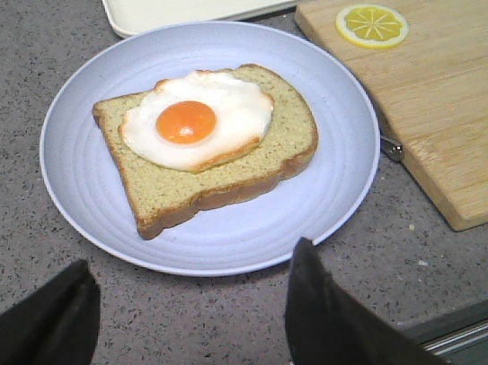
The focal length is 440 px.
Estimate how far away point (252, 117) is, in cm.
29.2
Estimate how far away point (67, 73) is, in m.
0.383
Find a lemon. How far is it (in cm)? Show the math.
Location: (371, 26)
Edge pixels: (335, 26), (407, 26)
Span in pixels = 407 - 335 = 72 px
Actual span ~ 5.8 cm
Distance = focal length * actual span / span in pixels = 440 * 5.8 / 72 = 35.4 cm
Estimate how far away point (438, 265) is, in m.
0.266
